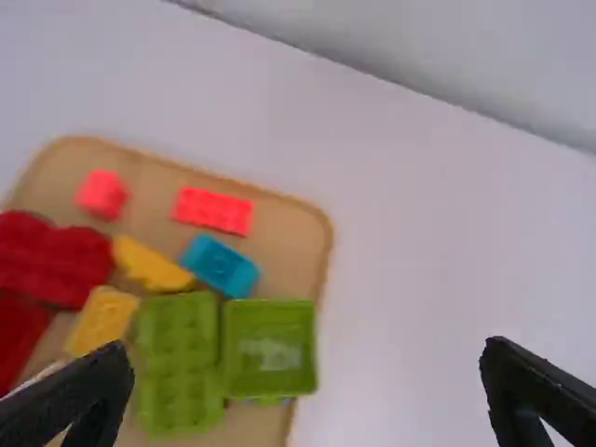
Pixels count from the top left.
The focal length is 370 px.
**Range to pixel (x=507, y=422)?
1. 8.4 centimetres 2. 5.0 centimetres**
1. 8.4 centimetres

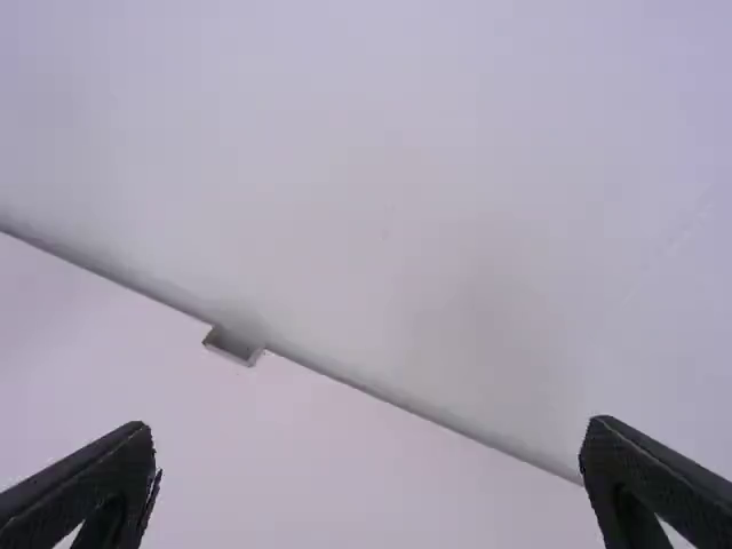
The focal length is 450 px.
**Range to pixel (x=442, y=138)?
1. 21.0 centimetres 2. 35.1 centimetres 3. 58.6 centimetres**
2. 35.1 centimetres

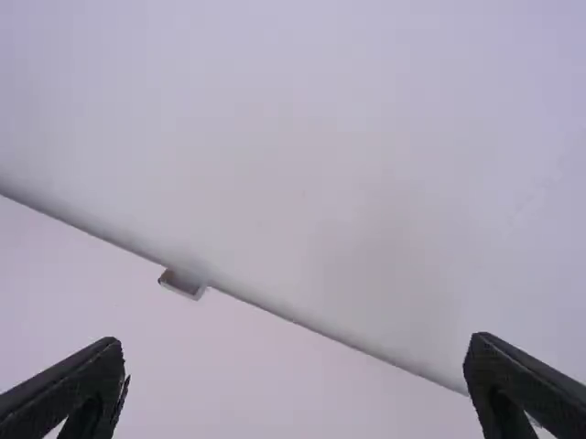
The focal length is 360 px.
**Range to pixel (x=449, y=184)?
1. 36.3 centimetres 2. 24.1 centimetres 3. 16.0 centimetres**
1. 36.3 centimetres

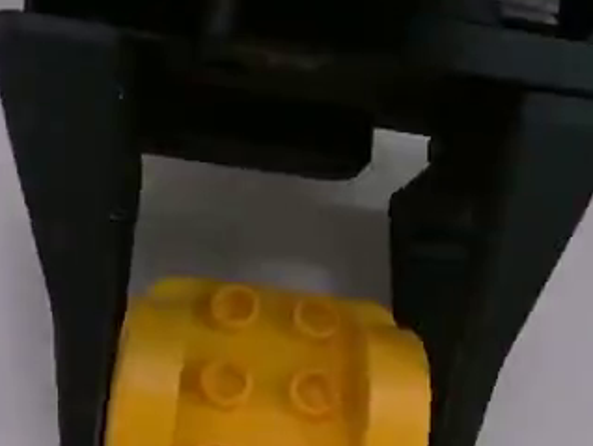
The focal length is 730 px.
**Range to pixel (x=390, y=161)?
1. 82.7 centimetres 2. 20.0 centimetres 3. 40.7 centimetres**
2. 20.0 centimetres

